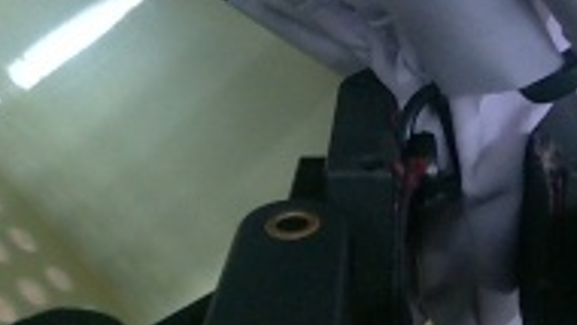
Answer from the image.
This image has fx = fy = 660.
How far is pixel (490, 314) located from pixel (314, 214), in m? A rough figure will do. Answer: Just about 0.03 m.
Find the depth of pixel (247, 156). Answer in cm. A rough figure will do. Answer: About 21 cm.
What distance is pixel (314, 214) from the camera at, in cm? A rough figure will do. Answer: Looks like 8 cm.
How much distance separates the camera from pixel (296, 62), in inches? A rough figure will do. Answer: Depth: 8 in.
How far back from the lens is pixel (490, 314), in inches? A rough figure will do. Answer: Maybe 4 in.
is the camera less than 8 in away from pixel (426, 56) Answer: yes
